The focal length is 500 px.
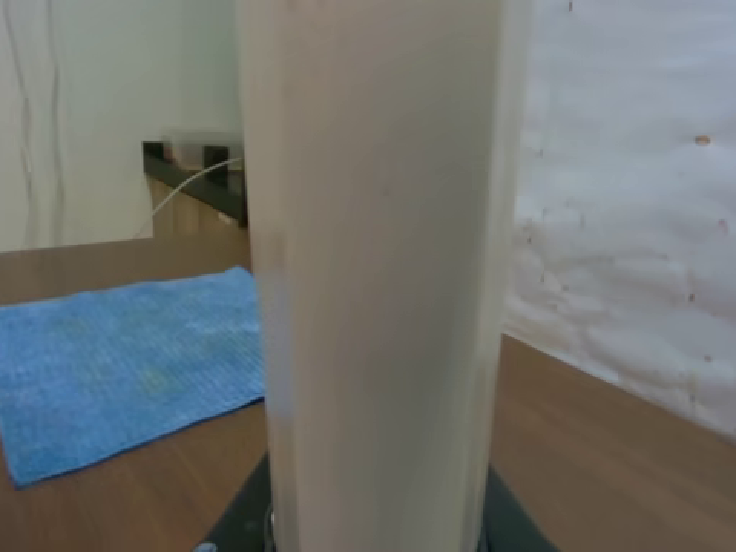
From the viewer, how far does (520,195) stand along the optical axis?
1.874 ft

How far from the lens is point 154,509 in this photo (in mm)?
311

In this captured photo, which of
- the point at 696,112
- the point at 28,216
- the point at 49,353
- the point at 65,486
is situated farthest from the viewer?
the point at 28,216

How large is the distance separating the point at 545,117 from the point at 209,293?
44.2 centimetres

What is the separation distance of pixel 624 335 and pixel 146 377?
0.456 metres

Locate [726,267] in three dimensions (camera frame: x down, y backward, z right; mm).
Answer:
(-7, -429, 309)

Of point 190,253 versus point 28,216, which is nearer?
point 190,253

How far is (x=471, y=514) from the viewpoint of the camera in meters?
0.062

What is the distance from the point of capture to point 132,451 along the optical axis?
14.11 inches

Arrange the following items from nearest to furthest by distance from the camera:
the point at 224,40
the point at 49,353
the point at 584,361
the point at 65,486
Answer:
the point at 65,486 < the point at 49,353 < the point at 584,361 < the point at 224,40

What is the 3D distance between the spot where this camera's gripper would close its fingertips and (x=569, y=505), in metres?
0.312

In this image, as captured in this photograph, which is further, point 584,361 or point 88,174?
point 88,174

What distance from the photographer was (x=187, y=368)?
1.517 feet

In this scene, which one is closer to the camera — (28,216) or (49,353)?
(49,353)

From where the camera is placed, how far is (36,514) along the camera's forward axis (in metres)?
0.299

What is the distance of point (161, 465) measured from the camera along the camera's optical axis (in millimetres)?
348

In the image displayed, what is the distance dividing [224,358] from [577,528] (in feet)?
1.083

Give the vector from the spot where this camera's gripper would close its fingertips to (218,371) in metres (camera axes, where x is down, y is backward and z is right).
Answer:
(0.053, -0.364, -0.138)

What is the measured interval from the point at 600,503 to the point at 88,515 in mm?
338

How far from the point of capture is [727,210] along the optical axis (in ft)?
1.394

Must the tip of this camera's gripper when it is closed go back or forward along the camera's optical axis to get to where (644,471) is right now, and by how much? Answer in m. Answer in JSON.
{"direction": "forward", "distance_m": 0.290}

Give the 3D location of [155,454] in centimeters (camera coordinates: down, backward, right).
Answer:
(12.8, -35.7, -15.2)

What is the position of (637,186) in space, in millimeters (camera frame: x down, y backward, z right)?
(-86, -478, 257)

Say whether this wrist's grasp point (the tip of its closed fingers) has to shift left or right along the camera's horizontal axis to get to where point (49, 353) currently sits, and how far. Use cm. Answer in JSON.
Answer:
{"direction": "left", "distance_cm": 29.6}

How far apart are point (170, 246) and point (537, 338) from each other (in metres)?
0.564

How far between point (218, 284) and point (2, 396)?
290 millimetres

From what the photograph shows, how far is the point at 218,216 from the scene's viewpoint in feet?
4.051
